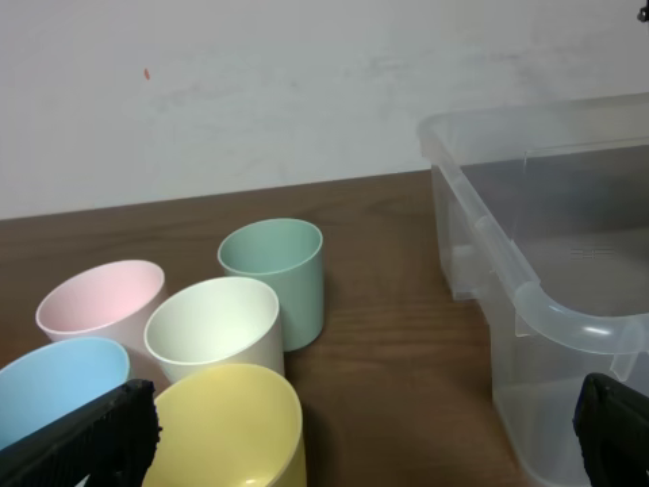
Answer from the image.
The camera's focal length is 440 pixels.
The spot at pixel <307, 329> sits 33.6cm from the camera.
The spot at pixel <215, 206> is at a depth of 58.5cm.
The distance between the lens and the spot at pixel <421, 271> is 40.9cm.
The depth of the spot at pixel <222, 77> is 53.5cm.
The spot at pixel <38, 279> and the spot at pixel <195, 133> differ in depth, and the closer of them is the spot at pixel <38, 279>.
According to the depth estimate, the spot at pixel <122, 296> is 33.0cm from the camera.
